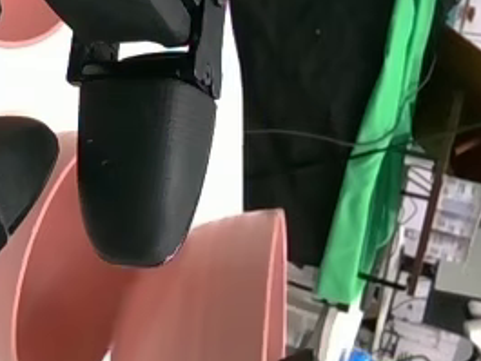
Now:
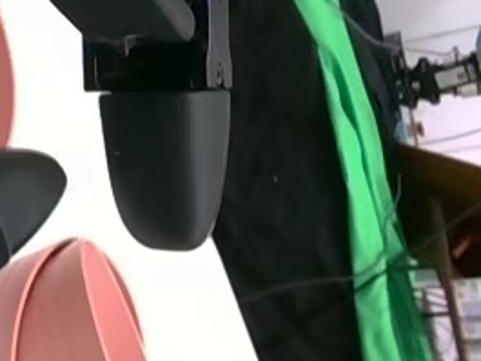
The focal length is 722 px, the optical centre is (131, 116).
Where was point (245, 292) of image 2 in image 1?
[250, 124]
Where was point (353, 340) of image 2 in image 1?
[330, 197]
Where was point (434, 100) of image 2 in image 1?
out of view
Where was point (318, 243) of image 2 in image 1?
[334, 104]
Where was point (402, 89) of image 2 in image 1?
out of view
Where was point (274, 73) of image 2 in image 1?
out of view
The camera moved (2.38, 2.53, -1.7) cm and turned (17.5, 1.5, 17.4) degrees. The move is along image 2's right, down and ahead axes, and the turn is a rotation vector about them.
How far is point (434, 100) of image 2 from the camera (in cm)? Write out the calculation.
Match in image 1: out of view, so can't triangulate
Estimated depth ≈ 131.4 cm
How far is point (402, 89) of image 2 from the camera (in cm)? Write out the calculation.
Match in image 1: out of view, so can't triangulate
Estimated depth ≈ 137.7 cm
